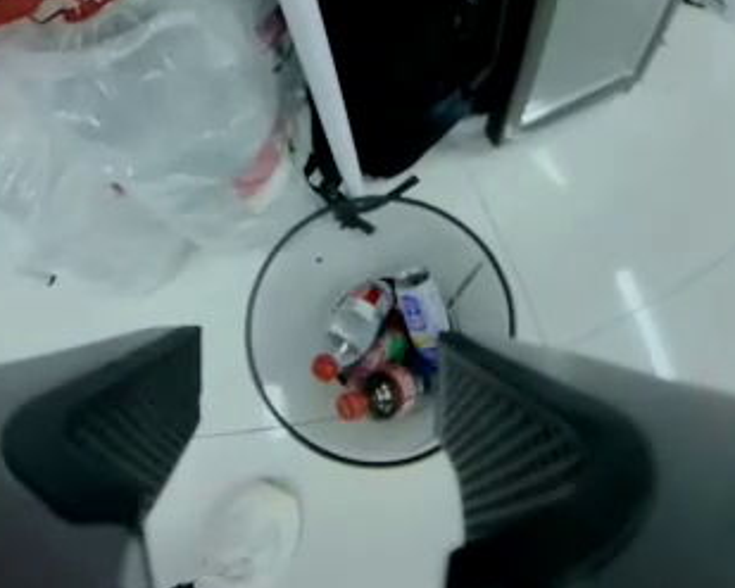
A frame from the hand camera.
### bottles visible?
yes

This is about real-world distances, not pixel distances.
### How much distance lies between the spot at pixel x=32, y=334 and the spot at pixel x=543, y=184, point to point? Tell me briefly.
Straight line: 43.2 in.

